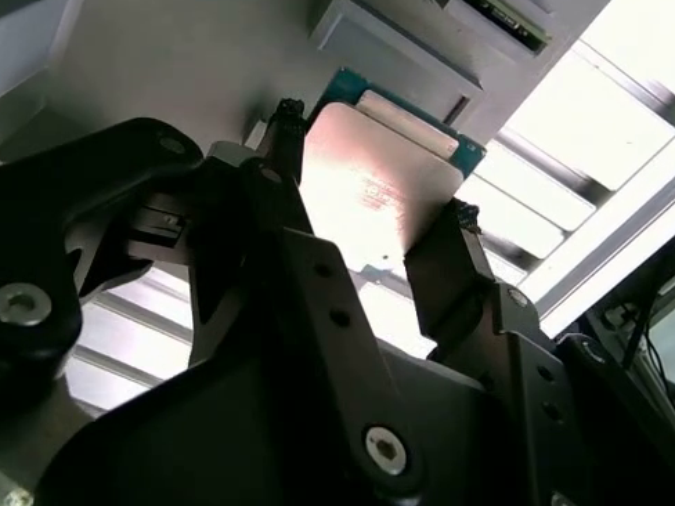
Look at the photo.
What depth does the camera see the cpu seen at 379,184 at in cm?
Answer: 14.2 centimetres
Please report the distance between the lens and the spot at 179,165. In cm, please.
Answer: 10.1 centimetres
How far from the camera would you say the spot at 125,210 is in cm?
Answer: 9.7 centimetres
Would you say the spot at 263,425 is behind the spot at 623,141, depth-wise, from the camera's view? Return a boolean.
Answer: false
